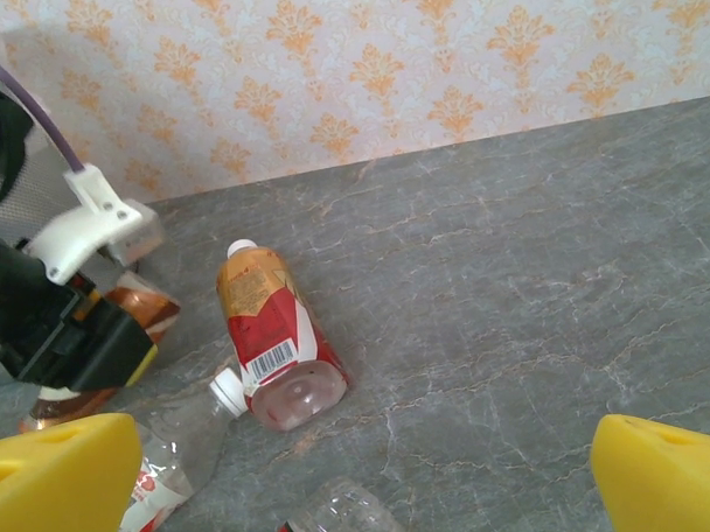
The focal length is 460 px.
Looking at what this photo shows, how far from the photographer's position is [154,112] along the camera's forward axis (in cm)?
55.4

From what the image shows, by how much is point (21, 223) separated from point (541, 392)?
440mm

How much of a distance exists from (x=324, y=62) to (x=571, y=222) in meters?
0.295

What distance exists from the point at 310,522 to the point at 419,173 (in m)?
0.364

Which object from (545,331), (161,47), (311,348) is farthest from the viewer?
(161,47)

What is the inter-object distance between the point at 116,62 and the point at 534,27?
44.8 cm

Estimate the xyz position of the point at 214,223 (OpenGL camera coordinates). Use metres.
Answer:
(-0.170, 0.052, -0.555)

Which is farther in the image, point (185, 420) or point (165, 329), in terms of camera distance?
point (165, 329)

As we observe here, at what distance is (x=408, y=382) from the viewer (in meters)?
0.325

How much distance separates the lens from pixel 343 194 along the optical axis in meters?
0.511

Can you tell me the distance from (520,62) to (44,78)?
543 mm

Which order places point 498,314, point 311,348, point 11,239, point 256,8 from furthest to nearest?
point 256,8, point 11,239, point 498,314, point 311,348

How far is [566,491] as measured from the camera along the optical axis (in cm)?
24.7

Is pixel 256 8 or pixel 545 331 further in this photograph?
pixel 256 8

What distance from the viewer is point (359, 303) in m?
0.391

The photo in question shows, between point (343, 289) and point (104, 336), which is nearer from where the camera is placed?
point (104, 336)

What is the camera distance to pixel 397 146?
534 millimetres

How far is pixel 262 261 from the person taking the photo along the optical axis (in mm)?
372

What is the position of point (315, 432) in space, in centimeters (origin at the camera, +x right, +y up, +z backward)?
(-2.7, -11.7, -32.1)

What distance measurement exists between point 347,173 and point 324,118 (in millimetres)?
67

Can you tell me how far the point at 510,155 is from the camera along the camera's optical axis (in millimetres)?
467

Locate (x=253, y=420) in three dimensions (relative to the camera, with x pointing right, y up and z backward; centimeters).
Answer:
(-7.6, -11.6, -34.4)

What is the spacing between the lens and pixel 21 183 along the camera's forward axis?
394 mm
